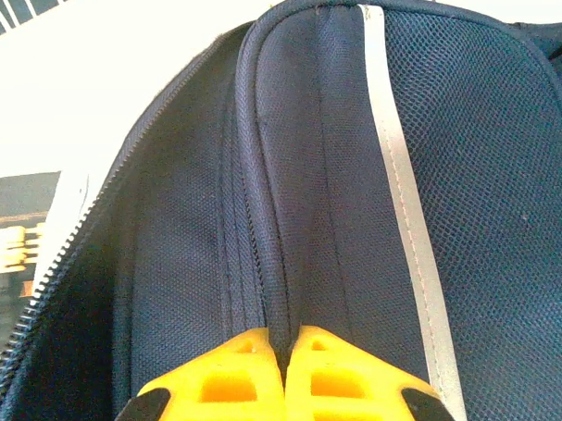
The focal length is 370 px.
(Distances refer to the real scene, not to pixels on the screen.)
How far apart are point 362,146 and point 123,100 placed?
47.5cm

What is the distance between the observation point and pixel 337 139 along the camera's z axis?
0.407 feet

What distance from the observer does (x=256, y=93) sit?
0.099 metres

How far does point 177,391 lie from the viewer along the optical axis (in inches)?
2.45

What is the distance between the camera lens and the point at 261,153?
9.6 cm

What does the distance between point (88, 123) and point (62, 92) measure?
9.4 cm

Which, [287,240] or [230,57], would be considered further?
[230,57]

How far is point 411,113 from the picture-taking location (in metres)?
0.127

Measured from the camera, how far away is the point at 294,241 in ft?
0.320

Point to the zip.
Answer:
(57,273)

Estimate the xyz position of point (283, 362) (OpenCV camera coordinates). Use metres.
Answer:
(0.001, 0.031, 0.074)

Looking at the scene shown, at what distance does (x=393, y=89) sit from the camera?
128 millimetres

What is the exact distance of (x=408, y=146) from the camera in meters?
0.126

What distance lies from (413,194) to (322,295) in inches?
1.82

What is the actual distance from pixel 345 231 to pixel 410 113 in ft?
0.156

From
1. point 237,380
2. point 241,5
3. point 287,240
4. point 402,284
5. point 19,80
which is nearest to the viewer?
point 237,380

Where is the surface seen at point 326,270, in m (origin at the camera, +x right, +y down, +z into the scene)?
(0.014, 0.019, 0.115)

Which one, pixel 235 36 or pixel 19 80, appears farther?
pixel 19 80
